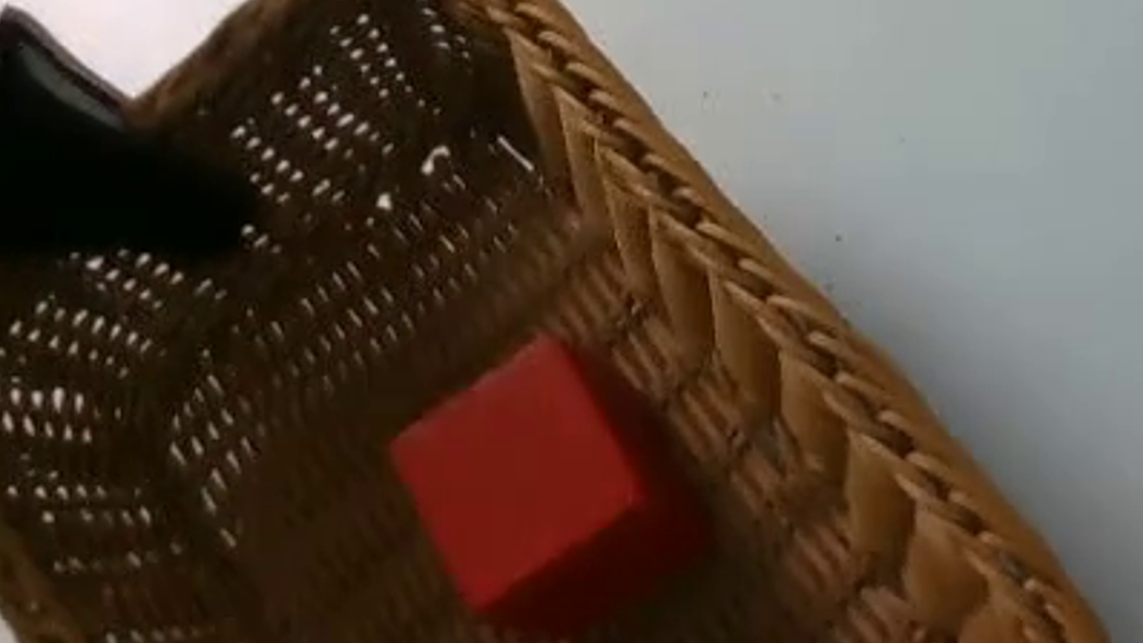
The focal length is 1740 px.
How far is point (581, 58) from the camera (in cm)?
44.0
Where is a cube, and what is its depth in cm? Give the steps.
Position in the image: (535, 480)
Endpoints: (476, 382), (624, 604)
Apparent size = √((624 - 476)² + (604 - 382)²) = 267 px
True size ≈ 7.0 cm
Distance = focal length · true size / apparent size = 1740 · 7.0 / 267 = 45.6 cm
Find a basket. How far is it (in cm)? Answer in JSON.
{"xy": [782, 351], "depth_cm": 40.3}
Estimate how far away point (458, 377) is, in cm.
50.7
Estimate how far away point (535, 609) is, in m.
0.43
